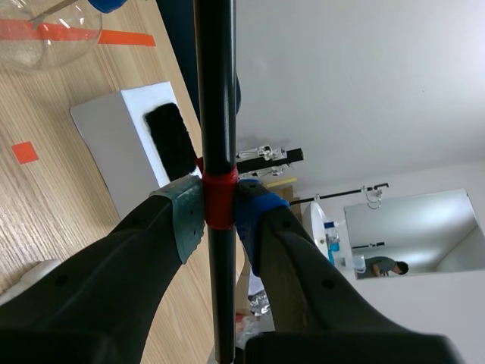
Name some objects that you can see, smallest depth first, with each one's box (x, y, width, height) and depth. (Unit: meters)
1. white box: [70, 82, 107, 136], 0.335 m
2. clear glass jar: [0, 0, 102, 71], 0.351 m
3. black brush: [144, 103, 53, 78], 0.376 m
4. white sink: [302, 202, 26, 57], 2.338 m
5. mirror: [344, 190, 141, 89], 2.537 m

